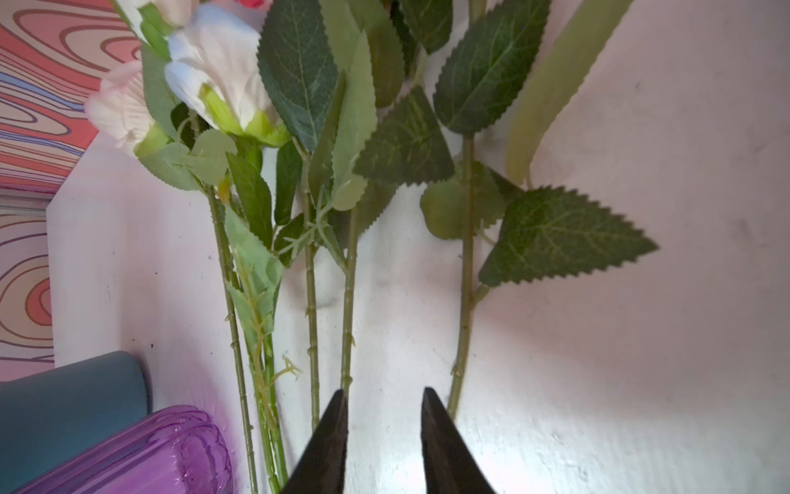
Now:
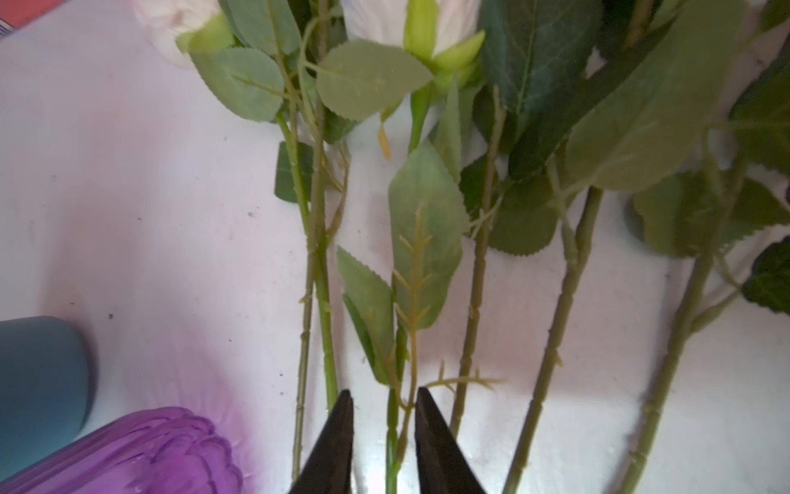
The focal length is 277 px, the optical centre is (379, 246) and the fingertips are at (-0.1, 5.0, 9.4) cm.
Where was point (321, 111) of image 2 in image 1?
[202, 182]
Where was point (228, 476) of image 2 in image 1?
[220, 451]
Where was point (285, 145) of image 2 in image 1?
[210, 204]
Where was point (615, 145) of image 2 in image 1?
[346, 171]
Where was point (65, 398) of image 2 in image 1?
[132, 406]
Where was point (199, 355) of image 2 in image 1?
[198, 367]
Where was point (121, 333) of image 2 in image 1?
[158, 357]
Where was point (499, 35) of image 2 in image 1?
[281, 102]
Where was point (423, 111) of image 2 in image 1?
[260, 165]
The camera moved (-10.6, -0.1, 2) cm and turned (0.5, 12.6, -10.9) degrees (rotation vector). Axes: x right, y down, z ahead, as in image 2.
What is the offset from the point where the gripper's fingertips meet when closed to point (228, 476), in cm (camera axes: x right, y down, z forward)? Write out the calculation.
Same point in image 1: (220, 451)
Lens distortion: small
Corrected for the turn = (220, 451) rotated by (-0.5, -12.6, 10.9) degrees = (77, 448)
Disparity in x = 77 - 228 = -151 px
Pixels from centre = 77 - 379 = -302 px
Depth = (focal length × move right - pixels from centre × move ahead) / disparity = (277 × (-10.6) - (-302) × 2) / (-151) = (-2936.2 - (-604)) / (-151) = -2332.2 / (-151) = 15.4 cm
Right of the camera ≈ -8.3 cm
Down from the camera ≈ 12.0 cm
Offset = (right, down, depth) - fingertips = (-8.3, 12.0, 15.4) - (-0.1, 5.0, 9.4) = (-8.2, 7.0, 6.0) cm
Between the fingers? no
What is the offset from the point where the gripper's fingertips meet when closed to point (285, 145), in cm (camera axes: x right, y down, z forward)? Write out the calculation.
Same point in image 1: (210, 204)
Lens distortion: small
Corrected for the turn = (210, 204) rotated by (-0.5, -12.6, 10.9) degrees = (126, 156)
Disparity in x = 126 - 285 = -159 px
Pixels from centre = 126 - 379 = -253 px
Depth = (focal length × move right - pixels from centre × move ahead) / disparity = (277 × (-10.6) - (-253) × 2) / (-159) = (-2936.2 - (-506)) / (-159) = -2430.2 / (-159) = 15.3 cm
Right of the camera ≈ -5.2 cm
Down from the camera ≈ -5.3 cm
Offset = (right, down, depth) - fingertips = (-5.2, -5.3, 15.3) - (-0.1, 5.0, 9.4) = (-5.1, -10.3, 5.9) cm
Between the fingers? no
